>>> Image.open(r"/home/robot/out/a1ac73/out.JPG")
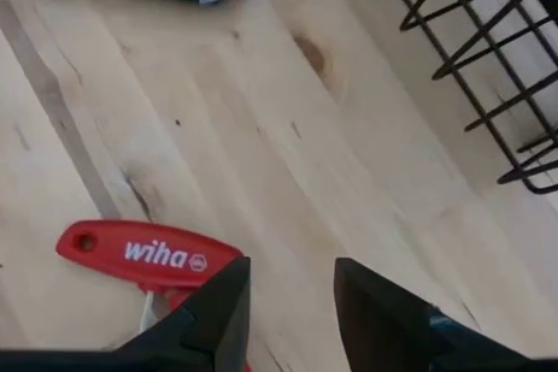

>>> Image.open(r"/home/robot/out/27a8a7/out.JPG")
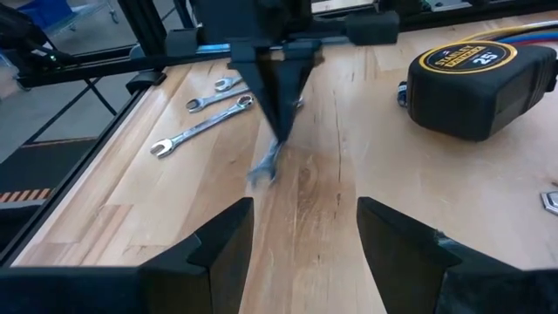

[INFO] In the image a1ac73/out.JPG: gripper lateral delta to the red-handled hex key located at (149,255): 5 centimeters left
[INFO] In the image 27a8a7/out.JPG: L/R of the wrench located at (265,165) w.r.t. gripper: left
